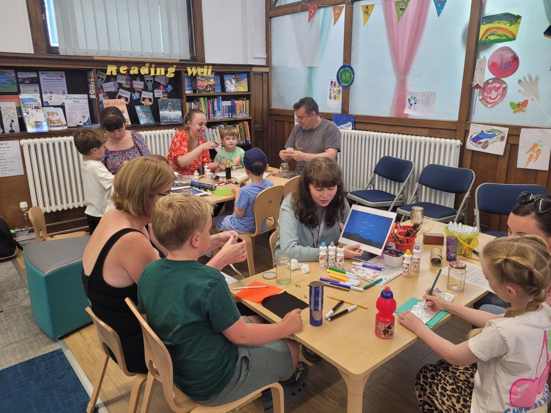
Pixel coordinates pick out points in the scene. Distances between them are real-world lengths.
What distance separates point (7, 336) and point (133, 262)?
1859 mm

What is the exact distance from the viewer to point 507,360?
1307mm

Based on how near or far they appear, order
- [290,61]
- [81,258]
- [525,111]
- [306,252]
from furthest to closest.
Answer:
[290,61] → [525,111] → [81,258] → [306,252]

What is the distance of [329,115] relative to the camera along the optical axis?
5430 millimetres

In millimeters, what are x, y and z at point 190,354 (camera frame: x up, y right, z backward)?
(-531, -304, -1435)

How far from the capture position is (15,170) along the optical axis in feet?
14.0

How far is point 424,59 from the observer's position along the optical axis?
4.39m

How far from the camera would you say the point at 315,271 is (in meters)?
1.99

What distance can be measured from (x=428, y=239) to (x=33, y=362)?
8.33 ft

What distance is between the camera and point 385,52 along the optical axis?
15.4 ft

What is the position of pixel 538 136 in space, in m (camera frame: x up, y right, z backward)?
(0.62, 2.35, -3.59)

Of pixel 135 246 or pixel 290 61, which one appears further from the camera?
pixel 290 61

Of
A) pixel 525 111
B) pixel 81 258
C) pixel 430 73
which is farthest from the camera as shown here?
pixel 430 73

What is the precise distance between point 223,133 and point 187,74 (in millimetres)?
1254

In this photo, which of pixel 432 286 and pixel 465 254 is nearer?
pixel 432 286

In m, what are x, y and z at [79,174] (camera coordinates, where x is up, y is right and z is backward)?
(0.37, -2.27, -4.64)

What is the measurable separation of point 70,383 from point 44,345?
0.52 meters

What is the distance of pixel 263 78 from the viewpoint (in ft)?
20.2

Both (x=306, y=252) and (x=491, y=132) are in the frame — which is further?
(x=491, y=132)

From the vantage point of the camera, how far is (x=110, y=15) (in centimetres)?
464

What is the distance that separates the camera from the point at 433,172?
13.7 feet

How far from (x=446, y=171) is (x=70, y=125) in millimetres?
4151

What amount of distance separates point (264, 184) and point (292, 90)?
121 inches
